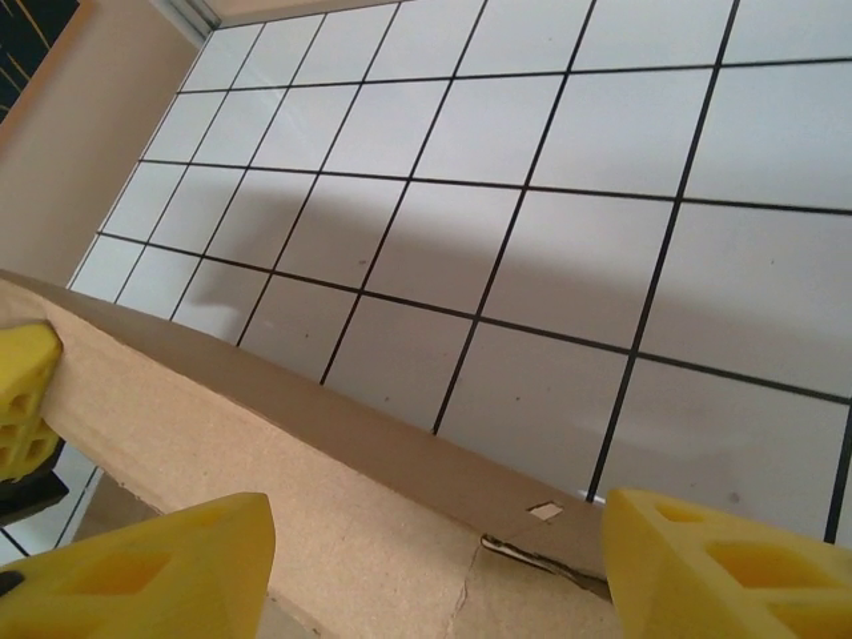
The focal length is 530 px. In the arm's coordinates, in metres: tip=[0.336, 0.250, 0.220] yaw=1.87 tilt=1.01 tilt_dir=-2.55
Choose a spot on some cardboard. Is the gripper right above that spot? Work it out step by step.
Cardboard: at (382, 509)
Where the gripper would land: (509, 538)
Error right in the picture ~ -0.034 m
Error up in the picture ~ 0.009 m
Picture right, in the arm's axes = (cos(yaw), sin(yaw)) = (cos(1.87), sin(1.87)) = (-0.295, 0.956)
Picture up, in the arm's axes = (-sin(yaw), cos(yaw)) = (-0.956, -0.295)
Move = error right * picture right + error up * picture up = -0.034 * (-0.295, 0.956) + 0.009 * (-0.956, -0.295) = (0.001, -0.035) m
Goal = tip + move = (0.336, 0.250) + (0.001, -0.035) = (0.337, 0.215) m
Distance to move = sqrt(0.001**2 + (-0.035)**2) = 0.035 m
Lined up (within 0.02 m)? 0.035 >= 0.02, so no
